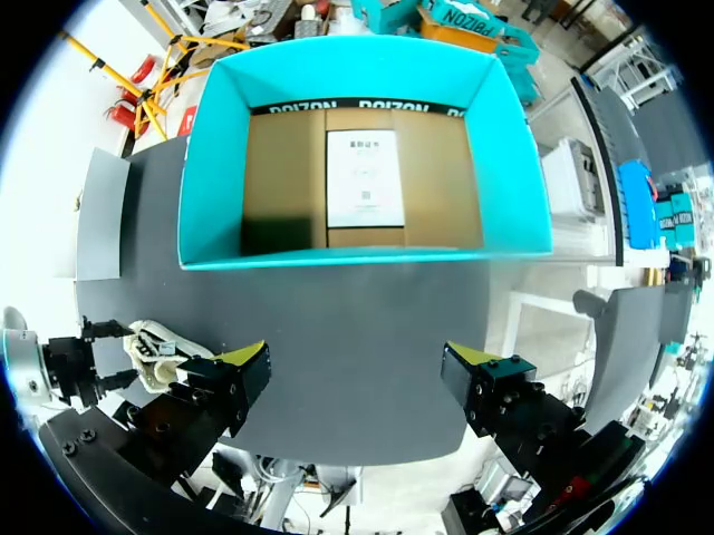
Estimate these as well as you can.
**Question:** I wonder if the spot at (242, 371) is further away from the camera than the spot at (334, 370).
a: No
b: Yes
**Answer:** a

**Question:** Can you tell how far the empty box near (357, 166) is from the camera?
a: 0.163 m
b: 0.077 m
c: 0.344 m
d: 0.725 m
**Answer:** c

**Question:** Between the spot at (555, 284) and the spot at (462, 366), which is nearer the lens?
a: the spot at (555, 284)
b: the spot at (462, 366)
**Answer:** b

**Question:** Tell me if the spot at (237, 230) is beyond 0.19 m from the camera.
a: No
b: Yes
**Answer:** b

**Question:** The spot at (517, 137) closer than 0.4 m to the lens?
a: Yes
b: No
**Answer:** a

